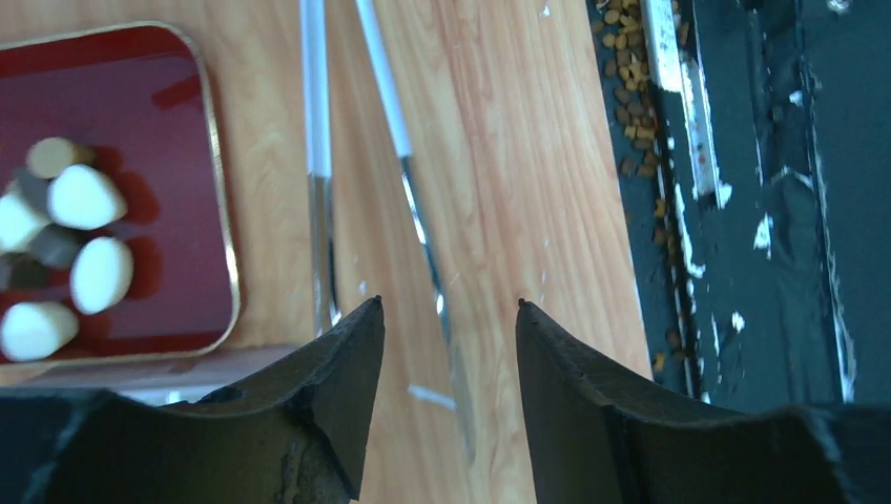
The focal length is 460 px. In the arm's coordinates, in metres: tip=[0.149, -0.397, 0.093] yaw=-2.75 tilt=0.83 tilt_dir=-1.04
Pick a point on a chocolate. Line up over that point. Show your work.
Chocolate: pixel (57, 244)
Where the gripper would land: (475, 278)
Offset right in the picture: about -0.219 m
Offset up in the picture: about 0.015 m
Picture right, in the arm's axes = (cos(yaw), sin(yaw)) = (cos(-2.75), sin(-2.75)) = (-0.924, -0.382)
Picture up, in the arm's axes = (-sin(yaw), cos(yaw)) = (0.382, -0.924)
Move = offset right * picture right + offset up * picture up = -0.219 * (-0.924, -0.382) + 0.015 * (0.382, -0.924) = (0.208, 0.070) m
Goal = tip + move = (0.149, -0.397) + (0.208, 0.070) = (0.357, -0.327) m
Distance to move = sqrt(0.208^2 + 0.070^2) = 0.219 m
Lined up to begin with (within 0.02 m)? 0.219 >= 0.02, so no
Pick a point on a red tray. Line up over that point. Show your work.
Red tray: pixel (106, 88)
Where the gripper would land: (475, 278)
Offset right in the picture: about -0.200 m
Offset up in the picture: about 0.099 m
Picture right, in the arm's axes = (cos(yaw), sin(yaw)) = (cos(-2.75), sin(-2.75)) = (-0.924, -0.382)
Picture up, in the arm's axes = (-sin(yaw), cos(yaw)) = (0.382, -0.924)
Move = offset right * picture right + offset up * picture up = -0.200 * (-0.924, -0.382) + 0.099 * (0.382, -0.924) = (0.223, -0.015) m
Goal = tip + move = (0.149, -0.397) + (0.223, -0.015) = (0.372, -0.412) m
Distance to move = sqrt(0.223^2 + (-0.015)^2) = 0.224 m
Lined up to begin with (within 0.02 m)? 0.224 >= 0.02, so no
